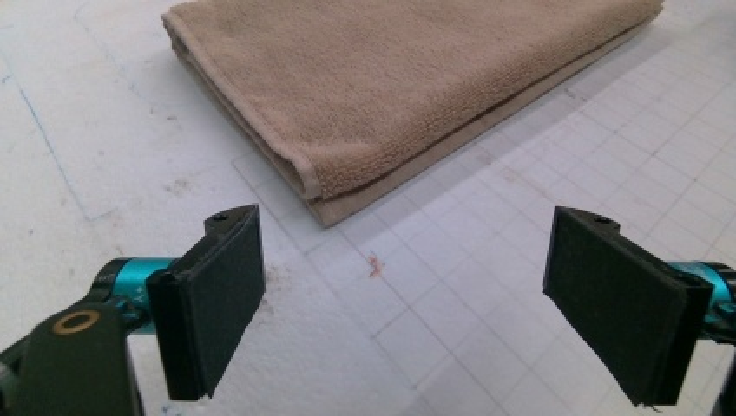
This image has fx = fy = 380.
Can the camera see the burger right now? no
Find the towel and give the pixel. x=408, y=89
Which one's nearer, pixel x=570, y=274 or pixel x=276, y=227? pixel x=570, y=274
